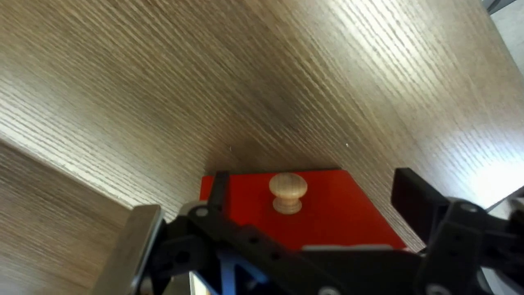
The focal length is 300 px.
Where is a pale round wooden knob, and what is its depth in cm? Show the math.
Pixel: (288, 184)
Endpoints: (288, 172), (288, 214)
Size in pixels = 214 - 172 = 42 px
Physical size ≈ 2.8 cm
Distance from the camera = focal length * physical size / size in pixels = 300 * 2.8 / 42 = 20.0 cm
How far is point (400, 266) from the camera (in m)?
0.088
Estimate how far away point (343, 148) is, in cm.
23.8
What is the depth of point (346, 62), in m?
0.206
